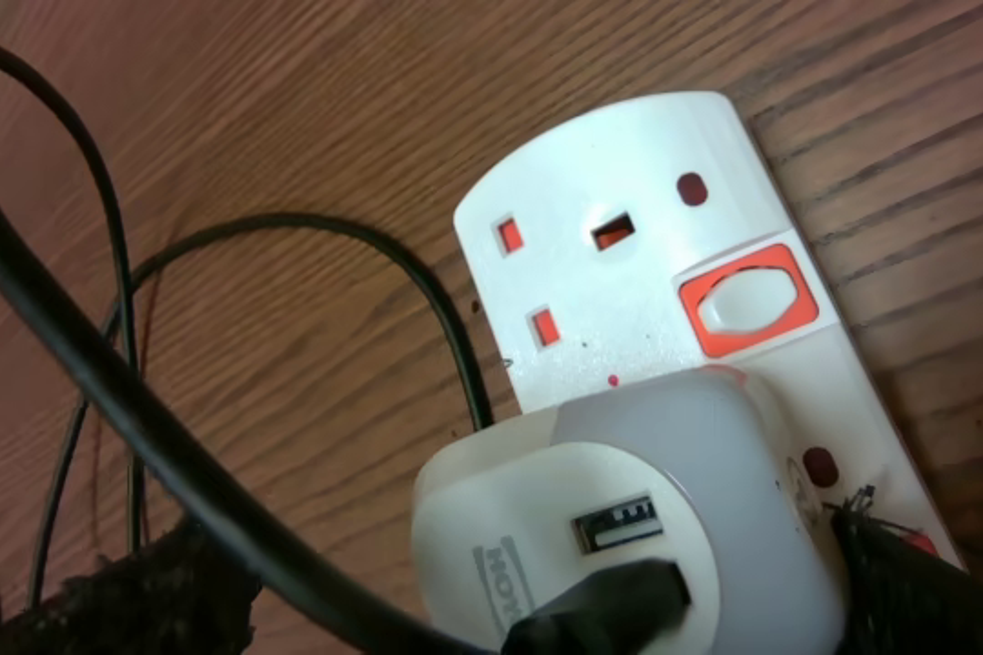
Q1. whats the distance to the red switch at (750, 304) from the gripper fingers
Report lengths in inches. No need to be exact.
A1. 2 in

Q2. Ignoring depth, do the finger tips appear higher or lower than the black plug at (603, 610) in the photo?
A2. higher

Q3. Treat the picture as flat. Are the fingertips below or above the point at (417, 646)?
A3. above

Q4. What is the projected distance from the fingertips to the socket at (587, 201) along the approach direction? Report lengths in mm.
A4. 47 mm

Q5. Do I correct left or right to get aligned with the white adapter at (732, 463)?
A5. right

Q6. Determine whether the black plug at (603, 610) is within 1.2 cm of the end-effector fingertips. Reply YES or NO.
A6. NO

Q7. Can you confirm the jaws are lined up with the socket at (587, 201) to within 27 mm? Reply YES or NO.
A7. NO

